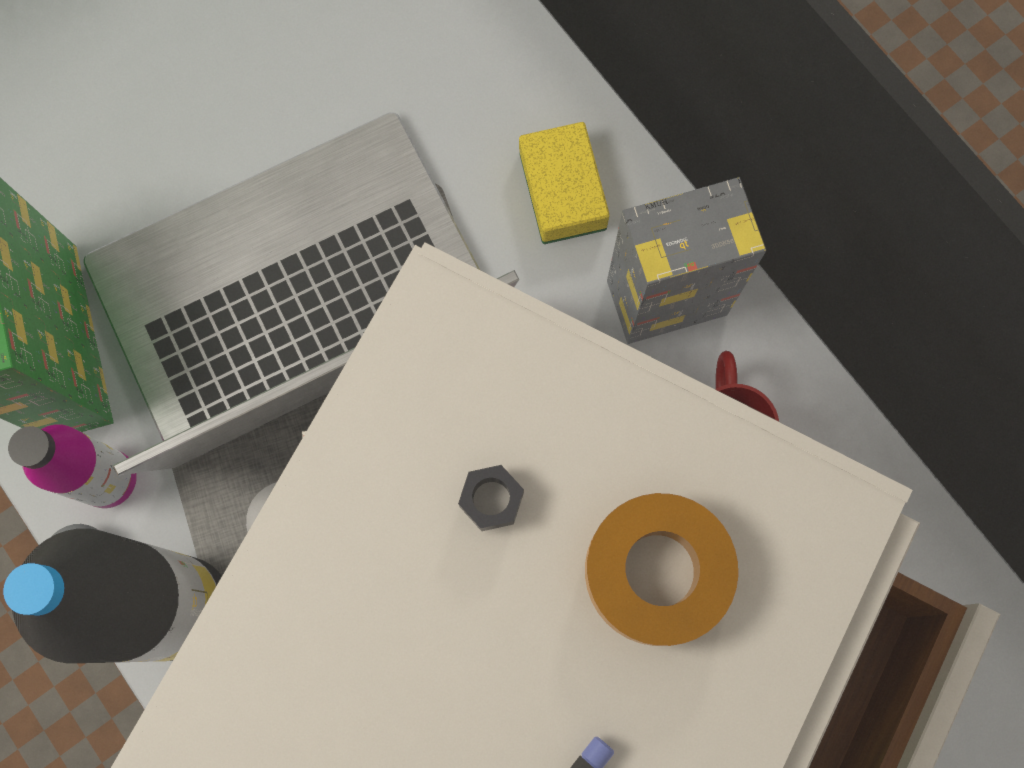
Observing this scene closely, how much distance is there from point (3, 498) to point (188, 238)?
110.2 cm

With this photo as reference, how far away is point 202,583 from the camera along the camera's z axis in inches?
36.05

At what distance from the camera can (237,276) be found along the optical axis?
1.047 meters

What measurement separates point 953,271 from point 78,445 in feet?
2.418

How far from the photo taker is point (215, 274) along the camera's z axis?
1048 millimetres

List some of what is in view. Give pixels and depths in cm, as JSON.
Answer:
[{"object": "bottle", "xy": [71, 465], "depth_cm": 89.4}, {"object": "laptop", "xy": [267, 286], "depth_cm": 104.5}]

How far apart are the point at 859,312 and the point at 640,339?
0.306m

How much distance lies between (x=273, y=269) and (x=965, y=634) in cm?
67.1

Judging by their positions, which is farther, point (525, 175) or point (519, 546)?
point (525, 175)

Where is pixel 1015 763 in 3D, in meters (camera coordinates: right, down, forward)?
(0.416, 0.313, 0.961)

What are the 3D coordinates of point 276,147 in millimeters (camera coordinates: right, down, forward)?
(-221, -222, 1091)

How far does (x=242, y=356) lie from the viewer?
3.378 ft

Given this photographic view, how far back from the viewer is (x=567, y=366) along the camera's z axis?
21.22 inches

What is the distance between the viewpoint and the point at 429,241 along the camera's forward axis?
1.052m

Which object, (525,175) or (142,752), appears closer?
(142,752)

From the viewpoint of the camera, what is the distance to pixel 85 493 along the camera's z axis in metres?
0.941

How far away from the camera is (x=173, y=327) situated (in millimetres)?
1036
